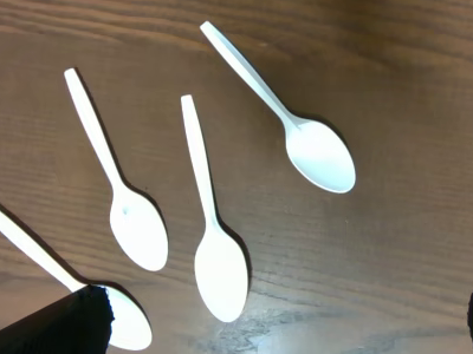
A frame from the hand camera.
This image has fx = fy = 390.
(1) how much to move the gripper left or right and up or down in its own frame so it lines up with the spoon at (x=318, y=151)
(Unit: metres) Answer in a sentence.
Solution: To center the spoon at (x=318, y=151) on the tool axis, the gripper moves 0.024 m right and 0.037 m down.
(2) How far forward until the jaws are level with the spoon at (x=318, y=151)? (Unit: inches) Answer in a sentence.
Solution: In the pointing direction, the distance still to close between the jaws and the spoon at (x=318, y=151) is 7.3 in.
